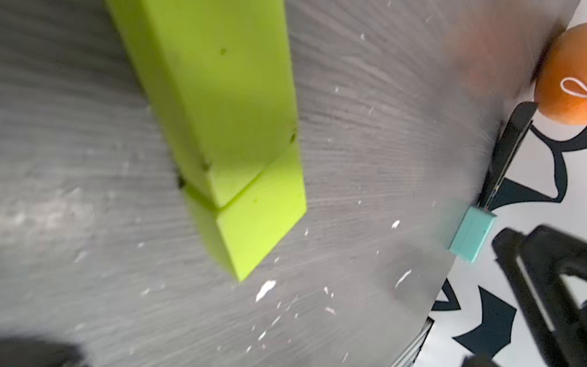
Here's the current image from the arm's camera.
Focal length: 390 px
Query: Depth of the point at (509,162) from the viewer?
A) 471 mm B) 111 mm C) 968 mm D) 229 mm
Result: A) 471 mm
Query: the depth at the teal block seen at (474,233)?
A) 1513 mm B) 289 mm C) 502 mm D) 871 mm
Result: C) 502 mm
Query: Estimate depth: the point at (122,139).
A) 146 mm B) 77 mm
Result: B) 77 mm
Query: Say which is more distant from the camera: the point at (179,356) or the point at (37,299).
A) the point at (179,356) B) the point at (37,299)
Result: A) the point at (179,356)
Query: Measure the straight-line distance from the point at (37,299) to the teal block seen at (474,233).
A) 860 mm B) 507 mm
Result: B) 507 mm
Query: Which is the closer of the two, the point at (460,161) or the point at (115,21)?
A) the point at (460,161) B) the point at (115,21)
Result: B) the point at (115,21)
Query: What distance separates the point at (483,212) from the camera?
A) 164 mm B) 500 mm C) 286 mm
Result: B) 500 mm
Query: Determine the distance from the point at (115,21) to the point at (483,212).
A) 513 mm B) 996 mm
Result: A) 513 mm
